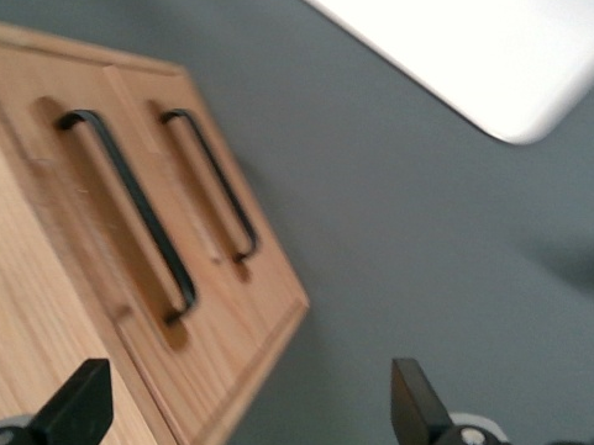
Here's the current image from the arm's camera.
Check if the spot at (590,105) is closer to camera than the spot at (213,97). Answer: Yes.
Tell me the distance from the camera to the spot at (541,181). Answer: About 0.503 metres.
Depth to the spot at (489,229), please. Answer: About 0.527 metres.
I'd like the distance from the camera to the spot at (537,96). Answer: About 0.487 metres.
How far does the camera sit from the spot at (195,238)? Answer: About 0.421 metres.
